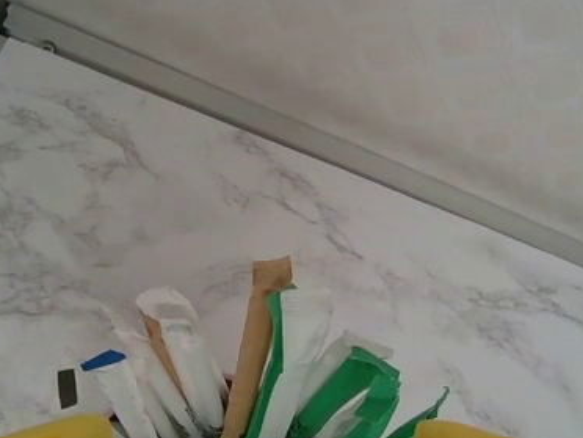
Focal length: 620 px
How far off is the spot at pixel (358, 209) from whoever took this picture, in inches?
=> Estimated at 17.5 inches.
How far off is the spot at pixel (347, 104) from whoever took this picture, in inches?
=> Estimated at 17.5 inches.
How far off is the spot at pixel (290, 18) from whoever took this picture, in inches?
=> Estimated at 15.2 inches.
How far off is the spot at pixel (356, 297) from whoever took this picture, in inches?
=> Estimated at 16.4 inches.
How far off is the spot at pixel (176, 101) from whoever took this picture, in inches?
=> Estimated at 17.7 inches.
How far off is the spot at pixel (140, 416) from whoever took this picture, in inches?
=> Estimated at 6.9 inches.
